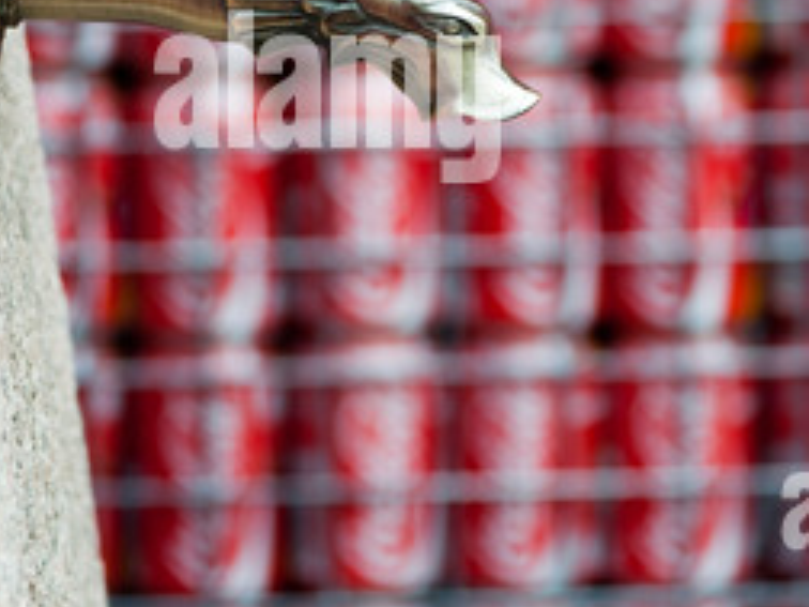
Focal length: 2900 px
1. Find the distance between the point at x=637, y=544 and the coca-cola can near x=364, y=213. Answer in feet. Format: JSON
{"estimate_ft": 0.7}
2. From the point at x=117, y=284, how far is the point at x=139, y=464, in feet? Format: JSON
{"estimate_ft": 0.3}
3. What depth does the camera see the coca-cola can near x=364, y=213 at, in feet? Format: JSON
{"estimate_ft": 4.2}
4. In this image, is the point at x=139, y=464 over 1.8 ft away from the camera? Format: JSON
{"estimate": true}
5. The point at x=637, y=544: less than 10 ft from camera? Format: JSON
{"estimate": true}
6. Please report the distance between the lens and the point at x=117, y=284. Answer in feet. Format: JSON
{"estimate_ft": 4.3}
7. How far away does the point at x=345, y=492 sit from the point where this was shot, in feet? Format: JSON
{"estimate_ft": 4.3}
